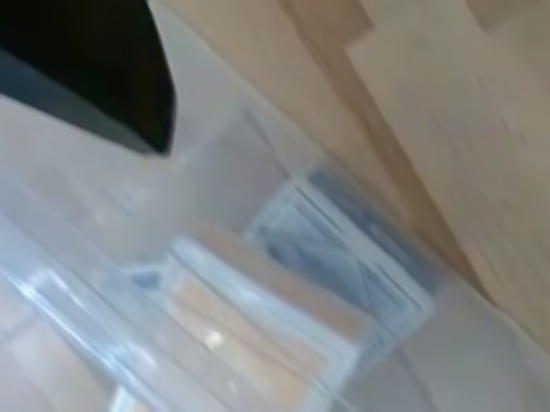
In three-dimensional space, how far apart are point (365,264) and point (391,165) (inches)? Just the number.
1.4

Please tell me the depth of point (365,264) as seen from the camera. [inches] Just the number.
9.7

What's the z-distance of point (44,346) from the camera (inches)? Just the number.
13.7

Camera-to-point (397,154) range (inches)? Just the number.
9.6

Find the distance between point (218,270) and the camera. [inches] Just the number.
8.5

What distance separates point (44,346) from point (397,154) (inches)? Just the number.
7.8

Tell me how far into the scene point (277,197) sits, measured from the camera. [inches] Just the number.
10.3

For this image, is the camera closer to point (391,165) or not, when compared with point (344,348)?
no

